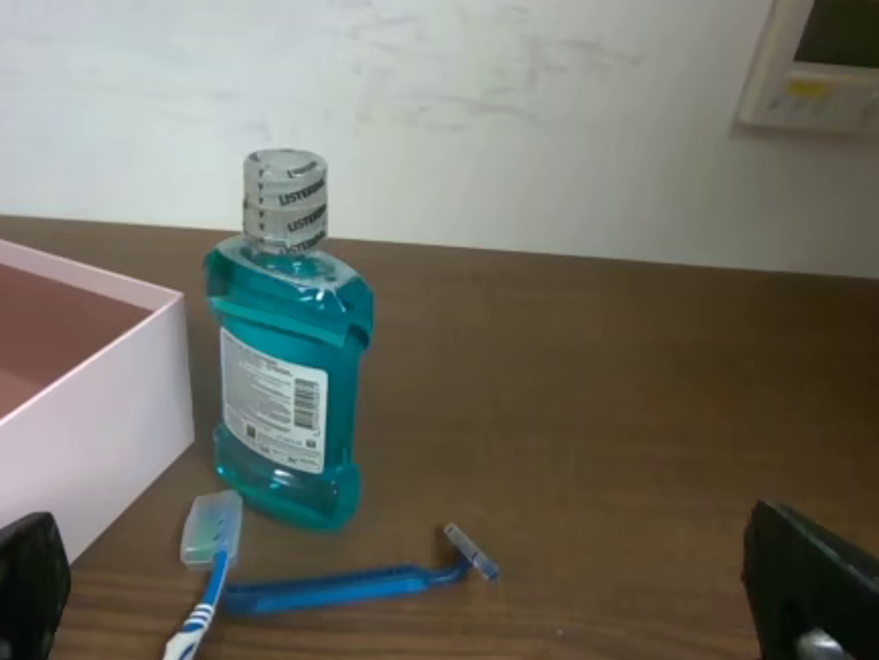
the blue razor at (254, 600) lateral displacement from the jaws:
Left by 53 mm
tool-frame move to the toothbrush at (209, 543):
Left by 78 mm, then down by 148 mm, then forward by 151 mm
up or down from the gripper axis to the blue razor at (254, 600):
Down
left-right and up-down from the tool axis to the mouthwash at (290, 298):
Left by 36 mm, then down by 31 mm
